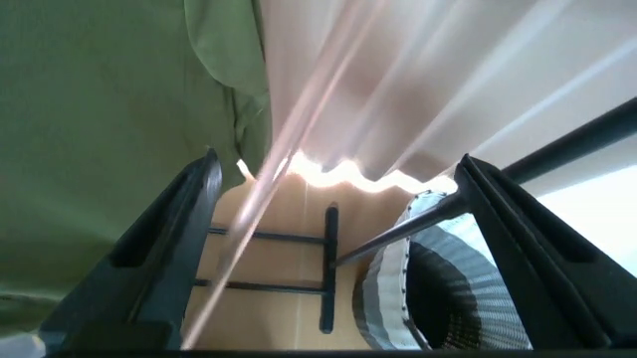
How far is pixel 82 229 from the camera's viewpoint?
1.190 ft

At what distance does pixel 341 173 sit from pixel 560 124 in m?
0.648

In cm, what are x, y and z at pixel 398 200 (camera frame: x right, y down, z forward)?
(30.4, 7.8, 118.9)

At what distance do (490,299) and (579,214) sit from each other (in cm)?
42.6

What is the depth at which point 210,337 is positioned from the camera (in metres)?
0.932

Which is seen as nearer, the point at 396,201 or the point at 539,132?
the point at 539,132

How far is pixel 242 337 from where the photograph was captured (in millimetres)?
958

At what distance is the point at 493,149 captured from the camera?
0.936 metres

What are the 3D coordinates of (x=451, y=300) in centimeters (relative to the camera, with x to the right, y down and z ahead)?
(41.6, 37.4, 98.8)

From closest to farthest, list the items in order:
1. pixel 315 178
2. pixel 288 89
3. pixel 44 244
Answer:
1. pixel 44 244
2. pixel 288 89
3. pixel 315 178

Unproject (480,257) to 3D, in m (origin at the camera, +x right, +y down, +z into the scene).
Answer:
(0.438, 0.208, 0.858)

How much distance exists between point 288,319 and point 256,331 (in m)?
0.101

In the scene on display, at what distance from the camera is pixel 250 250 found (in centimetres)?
103.0

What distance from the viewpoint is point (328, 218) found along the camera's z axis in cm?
111.0

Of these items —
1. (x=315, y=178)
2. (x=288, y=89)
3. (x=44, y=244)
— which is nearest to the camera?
(x=44, y=244)

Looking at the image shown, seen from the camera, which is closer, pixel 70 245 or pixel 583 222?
pixel 70 245

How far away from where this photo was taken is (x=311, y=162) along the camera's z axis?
3.788 feet

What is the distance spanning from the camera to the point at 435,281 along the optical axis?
1018 millimetres

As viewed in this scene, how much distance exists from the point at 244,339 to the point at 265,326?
0.228ft

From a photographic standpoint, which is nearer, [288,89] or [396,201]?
[288,89]

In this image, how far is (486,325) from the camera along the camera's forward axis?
2.813ft

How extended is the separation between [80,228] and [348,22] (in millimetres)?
538

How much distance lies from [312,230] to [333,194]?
148 mm
